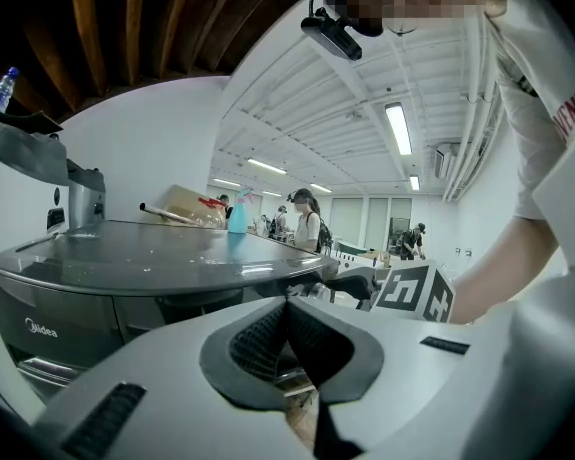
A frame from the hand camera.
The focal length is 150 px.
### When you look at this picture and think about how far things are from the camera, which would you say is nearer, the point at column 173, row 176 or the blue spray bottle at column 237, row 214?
The blue spray bottle at column 237, row 214

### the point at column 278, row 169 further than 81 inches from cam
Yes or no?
Yes

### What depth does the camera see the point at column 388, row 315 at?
0.117 meters

